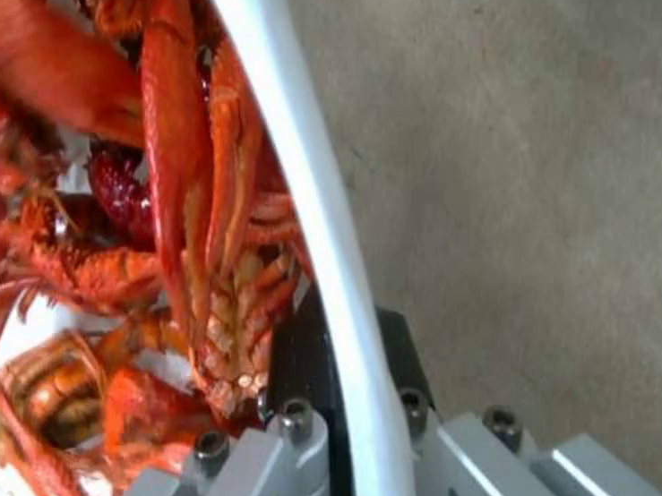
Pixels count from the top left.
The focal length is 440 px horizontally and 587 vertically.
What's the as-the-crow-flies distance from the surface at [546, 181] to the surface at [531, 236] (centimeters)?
8 cm
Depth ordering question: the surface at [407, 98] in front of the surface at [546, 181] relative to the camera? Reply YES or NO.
NO
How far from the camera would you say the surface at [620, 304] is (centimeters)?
80 cm
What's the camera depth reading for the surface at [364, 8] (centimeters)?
104 cm
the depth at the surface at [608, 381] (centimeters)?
82 cm
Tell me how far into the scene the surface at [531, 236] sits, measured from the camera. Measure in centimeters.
88 cm
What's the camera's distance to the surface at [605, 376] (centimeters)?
82 cm
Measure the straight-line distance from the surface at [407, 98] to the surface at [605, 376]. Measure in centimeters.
57 cm
